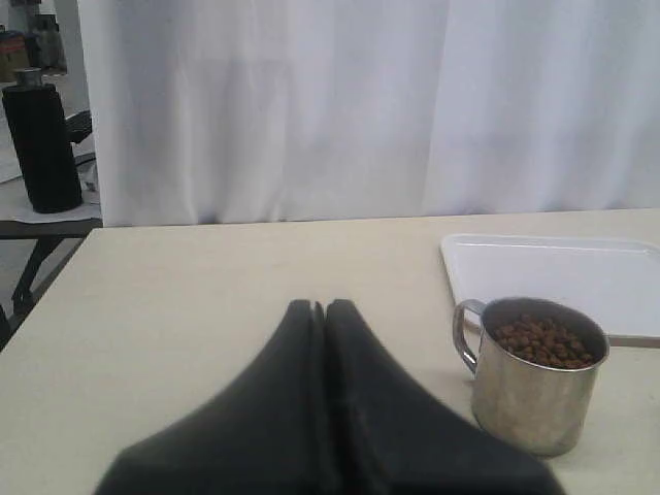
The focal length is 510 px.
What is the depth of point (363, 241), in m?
0.65
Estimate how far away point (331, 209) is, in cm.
70.6
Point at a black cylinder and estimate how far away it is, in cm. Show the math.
Location: (41, 144)
Edges: (23, 70), (60, 211)
Apparent span = √((60 - 23)² + (211 - 70)²) = 146 px
Physical span ≈ 20.0 cm
Depth = focal length × physical span / apparent span = 510 × 20.0 / 146 = 69.9 cm
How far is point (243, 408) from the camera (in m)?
0.07
